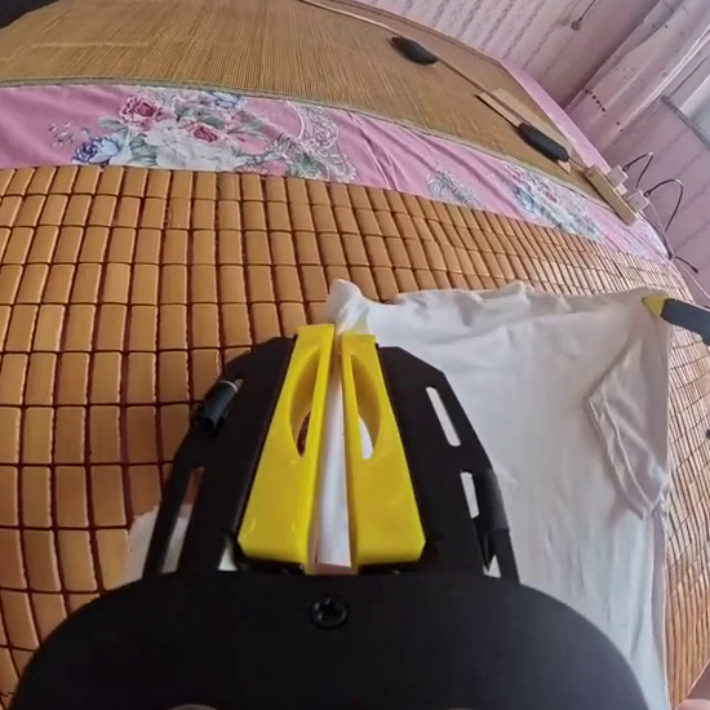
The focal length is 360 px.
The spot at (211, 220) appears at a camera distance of 31.7 cm.
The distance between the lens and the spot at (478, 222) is 48.6 cm.
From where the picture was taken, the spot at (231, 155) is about 36.6 cm away.
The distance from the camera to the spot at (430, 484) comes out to 7.4 cm.
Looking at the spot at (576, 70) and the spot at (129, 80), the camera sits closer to the spot at (129, 80).
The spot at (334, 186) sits 40.0 cm from the camera.
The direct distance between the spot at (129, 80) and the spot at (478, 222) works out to 55.1 cm.
